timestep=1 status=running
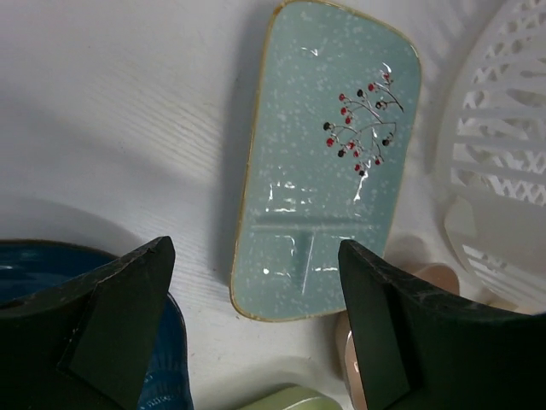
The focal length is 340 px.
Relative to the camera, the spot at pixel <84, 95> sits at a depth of 181 millimeters.
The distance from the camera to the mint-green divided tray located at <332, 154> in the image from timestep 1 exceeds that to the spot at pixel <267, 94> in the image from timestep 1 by 40 millimeters.
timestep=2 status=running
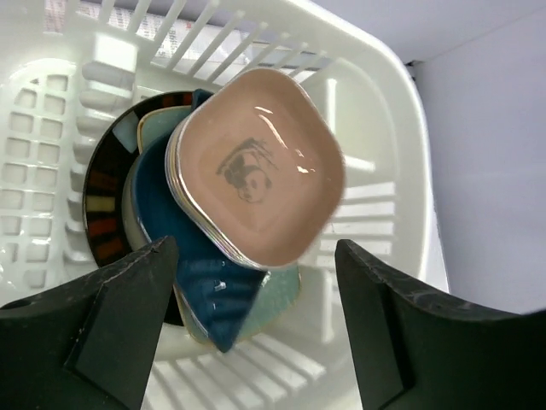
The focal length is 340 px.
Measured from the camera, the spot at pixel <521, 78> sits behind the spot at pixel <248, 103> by 270 millimeters.
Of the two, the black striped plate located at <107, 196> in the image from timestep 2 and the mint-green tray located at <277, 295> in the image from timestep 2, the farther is the mint-green tray.
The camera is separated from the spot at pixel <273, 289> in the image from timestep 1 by 262 millimeters.
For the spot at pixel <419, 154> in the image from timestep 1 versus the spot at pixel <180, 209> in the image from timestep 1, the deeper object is the spot at pixel <419, 154> in the image from timestep 1.
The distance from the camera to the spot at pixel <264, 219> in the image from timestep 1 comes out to 250 millimeters.
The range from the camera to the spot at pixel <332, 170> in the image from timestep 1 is 266 millimeters.
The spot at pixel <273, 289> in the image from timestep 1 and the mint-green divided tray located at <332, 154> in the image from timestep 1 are 115 millimeters apart.
